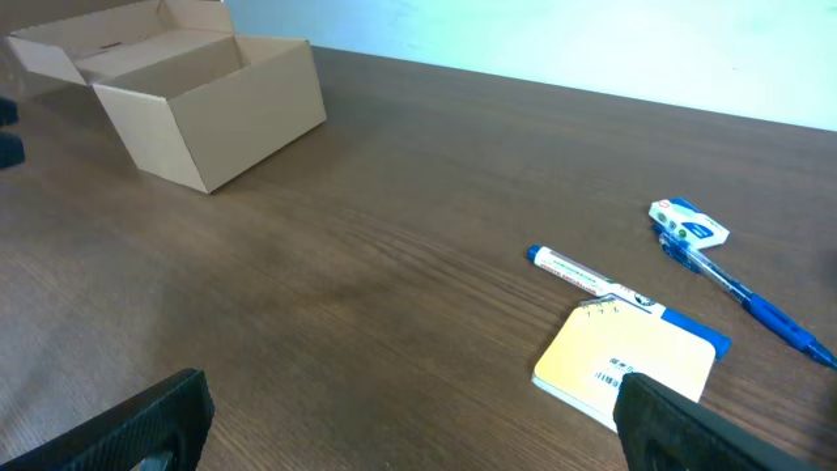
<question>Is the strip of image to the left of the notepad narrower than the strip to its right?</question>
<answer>no</answer>
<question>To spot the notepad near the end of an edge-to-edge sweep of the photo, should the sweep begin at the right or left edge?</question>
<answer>left</answer>
